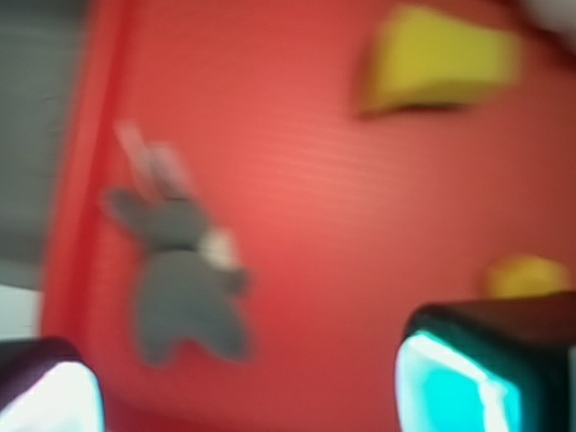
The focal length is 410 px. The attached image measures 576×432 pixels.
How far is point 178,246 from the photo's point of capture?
20.4 cm

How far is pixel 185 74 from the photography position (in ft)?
0.706

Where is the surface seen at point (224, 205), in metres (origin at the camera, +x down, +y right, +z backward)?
(-0.005, -0.033, -0.214)

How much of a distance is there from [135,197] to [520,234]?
21.0 cm

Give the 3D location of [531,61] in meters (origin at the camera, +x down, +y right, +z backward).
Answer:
(-0.090, 0.143, -0.243)

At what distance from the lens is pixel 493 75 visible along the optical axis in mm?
212

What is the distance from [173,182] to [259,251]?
57 mm

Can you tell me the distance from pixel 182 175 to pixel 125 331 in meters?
0.085

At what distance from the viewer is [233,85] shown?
0.218 meters

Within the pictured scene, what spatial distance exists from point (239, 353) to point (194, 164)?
3.92 inches

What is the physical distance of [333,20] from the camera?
22.7 cm

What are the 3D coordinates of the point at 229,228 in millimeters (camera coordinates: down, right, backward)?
(7, -30, -214)

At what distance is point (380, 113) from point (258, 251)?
99 millimetres

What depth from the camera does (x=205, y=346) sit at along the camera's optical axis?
0.662 ft

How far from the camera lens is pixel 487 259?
9.04 inches

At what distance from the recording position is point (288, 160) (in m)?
0.219

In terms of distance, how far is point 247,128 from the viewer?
217 mm

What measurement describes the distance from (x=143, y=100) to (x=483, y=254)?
20.1cm
